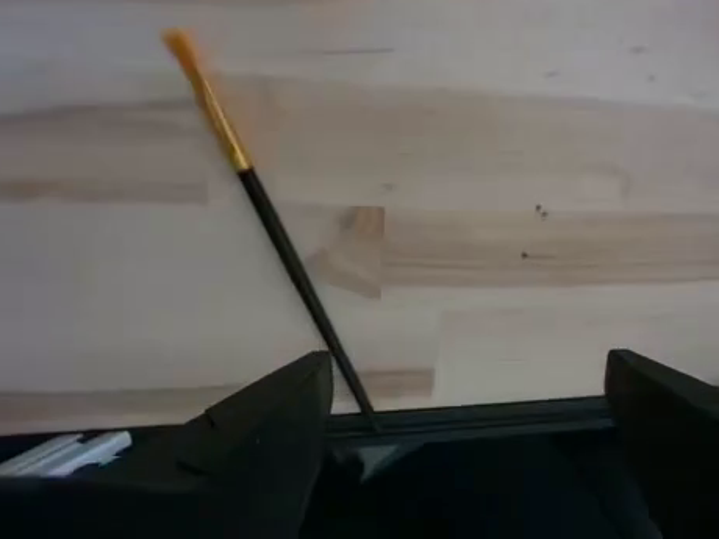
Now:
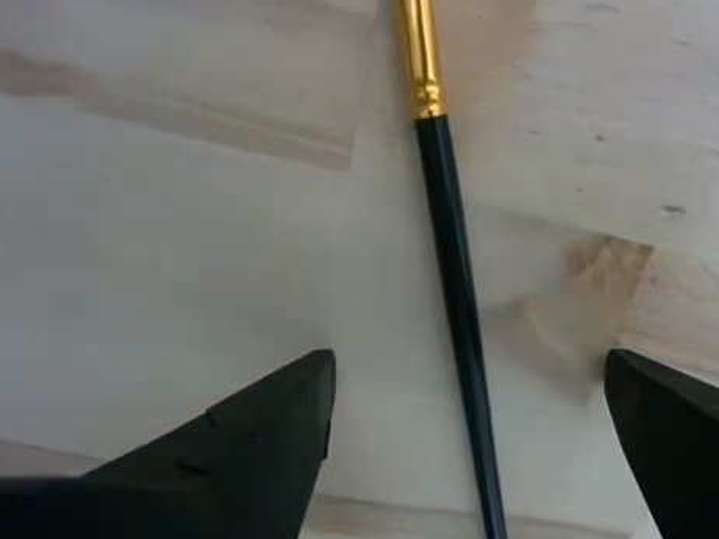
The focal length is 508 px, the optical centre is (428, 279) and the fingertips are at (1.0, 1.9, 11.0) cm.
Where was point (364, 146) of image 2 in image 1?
[212, 189]
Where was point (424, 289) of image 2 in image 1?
[268, 257]
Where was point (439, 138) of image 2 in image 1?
[253, 182]
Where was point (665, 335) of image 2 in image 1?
[409, 251]
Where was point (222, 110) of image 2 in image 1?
[130, 185]
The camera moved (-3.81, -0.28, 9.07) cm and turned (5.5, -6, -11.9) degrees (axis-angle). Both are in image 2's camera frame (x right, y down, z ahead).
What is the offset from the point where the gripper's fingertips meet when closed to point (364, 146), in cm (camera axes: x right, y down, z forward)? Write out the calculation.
Same point in image 1: (212, 189)
Lens distortion: small
Without the rotation = (212, 189) rotated by (-5.5, 6, 11.9) degrees = (292, 206)
Disparity in x = 292 − 364 = -72 px
Pixels from centre = 292 − 428 = -136 px
Depth = (focal length × move right − pixels from centre × move ahead) / disparity = (508 × (-3.81) − (-136) × 9.07) / (-72) = (-1935.48 − (-1233.52)) / (-72) = -701.96 / (-72) = 9.7 cm
Right of the camera = (x − centre x) × depth / focal length = (364 − 428) × 9.7 / 508 = -1.2 cm
Down from the camera = (y − centre y) × depth / focal length = (146 − 279) × 9.7 / 508 = -2.5 cm
Offset = (right, down, depth) − fingertips = (-1.2, -2.5, 9.7) − (1.0, 1.9, 11.0) = (-2.2, -4.4, -1.3) cm
Would the fingertips close on that exact spot? no
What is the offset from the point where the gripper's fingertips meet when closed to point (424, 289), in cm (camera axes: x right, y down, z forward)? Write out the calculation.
Same point in image 1: (268, 257)
Lens distortion: small
Without the rotation = (268, 257) rotated by (-5.5, 6, 11.9) degrees = (327, 279)
Disparity in x = 327 − 424 = -97 px
Pixels from centre = 327 − 428 = -101 px
Depth = (focal length × move right − pixels from centre × move ahead) / disparity = (508 × (-3.81) − (-101) × 9.07) / (-97) = (-1935.48 − (-916.07)) / (-97) = -1019.41 / (-97) = 10.5 cm
Right of the camera = (x − centre x) × depth / focal length = (424 − 428) × 10.5 / 508 = -0.1 cm
Down from the camera = (y − centre y) × depth / focal length = (289 − 279) × 10.5 / 508 = 0.2 cm
Offset = (right, down, depth) − fingertips = (-0.1, 0.2, 10.5) − (1.0, 1.9, 11.0) = (-1.1, -1.7, -0.5) cm
Would the fingertips close on that exact spot? maybe
